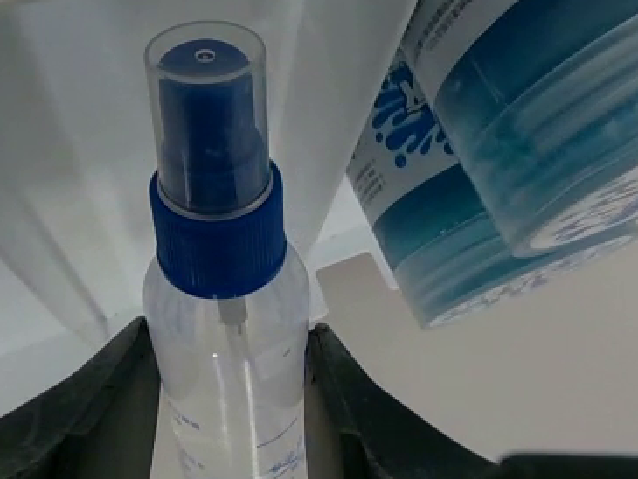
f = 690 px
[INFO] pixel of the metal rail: metal rail not found
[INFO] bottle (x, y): (215, 348)
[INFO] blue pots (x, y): (626, 51)
